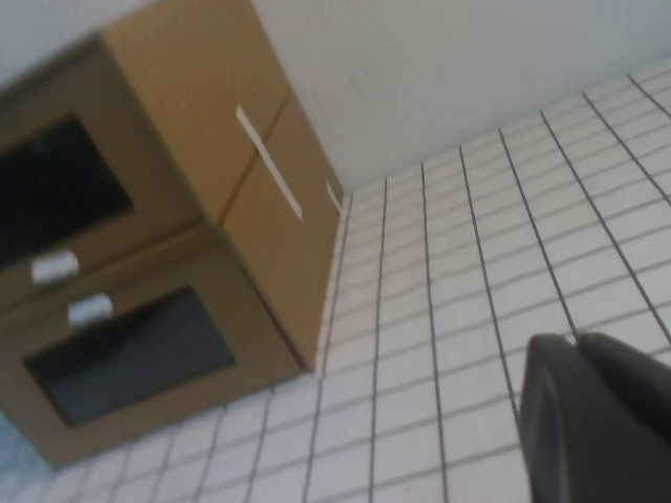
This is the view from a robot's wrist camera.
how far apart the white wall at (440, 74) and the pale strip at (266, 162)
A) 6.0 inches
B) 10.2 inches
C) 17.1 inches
B
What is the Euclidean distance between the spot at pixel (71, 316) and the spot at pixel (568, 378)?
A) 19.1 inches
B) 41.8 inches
A
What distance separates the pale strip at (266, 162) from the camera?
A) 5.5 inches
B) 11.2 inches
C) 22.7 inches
C
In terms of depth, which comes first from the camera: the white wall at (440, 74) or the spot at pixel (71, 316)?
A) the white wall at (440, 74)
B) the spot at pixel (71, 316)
B
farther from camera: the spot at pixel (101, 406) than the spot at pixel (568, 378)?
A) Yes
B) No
A
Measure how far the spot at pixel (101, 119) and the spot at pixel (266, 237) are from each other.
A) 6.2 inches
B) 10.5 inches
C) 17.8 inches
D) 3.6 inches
A
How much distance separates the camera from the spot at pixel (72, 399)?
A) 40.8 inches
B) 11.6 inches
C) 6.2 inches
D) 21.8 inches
D
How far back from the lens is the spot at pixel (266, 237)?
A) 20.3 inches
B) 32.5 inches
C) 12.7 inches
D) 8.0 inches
A
